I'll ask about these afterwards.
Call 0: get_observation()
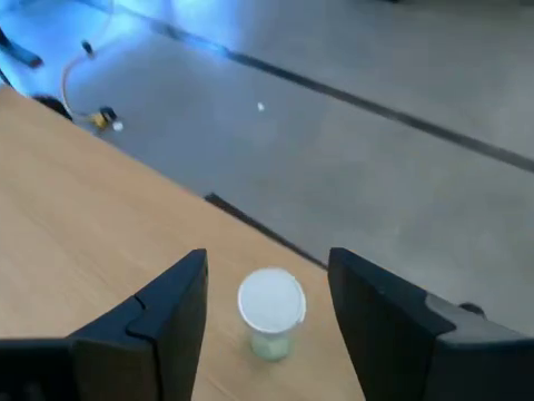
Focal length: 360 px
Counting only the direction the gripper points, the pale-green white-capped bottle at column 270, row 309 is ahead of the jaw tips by 2 cm.
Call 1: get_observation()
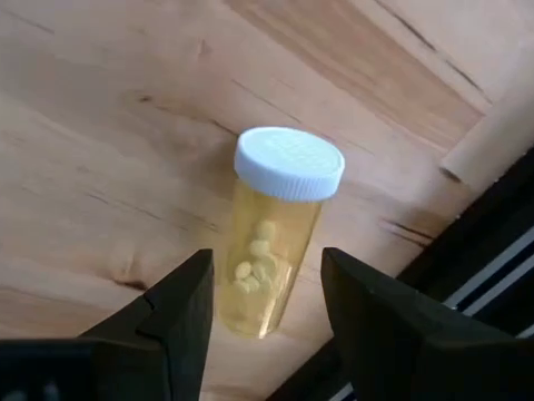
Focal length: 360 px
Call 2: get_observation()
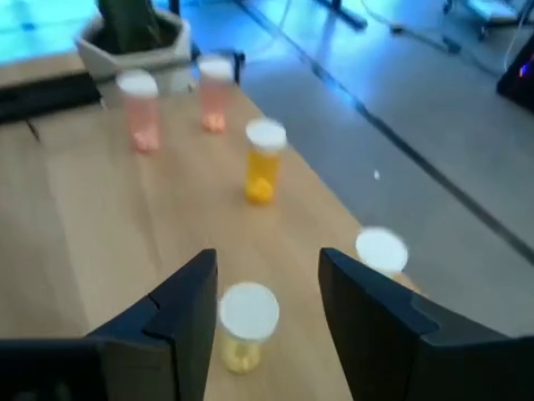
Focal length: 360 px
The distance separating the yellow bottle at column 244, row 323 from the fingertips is 6 cm.
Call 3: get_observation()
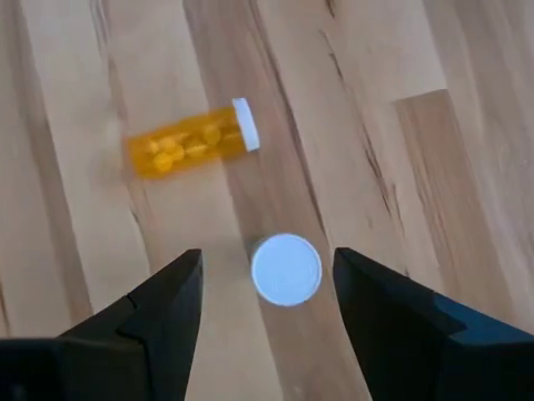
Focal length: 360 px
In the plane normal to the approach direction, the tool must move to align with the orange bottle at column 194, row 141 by 3 cm left and 2 cm up.
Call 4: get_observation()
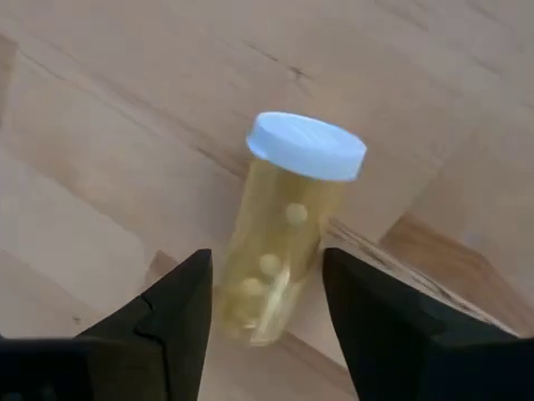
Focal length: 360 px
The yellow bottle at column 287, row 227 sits 2 cm from the gripper's fingertips.
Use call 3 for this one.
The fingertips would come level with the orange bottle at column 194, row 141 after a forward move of 9 cm.
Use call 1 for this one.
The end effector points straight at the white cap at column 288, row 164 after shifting 0 cm right and 3 cm up.
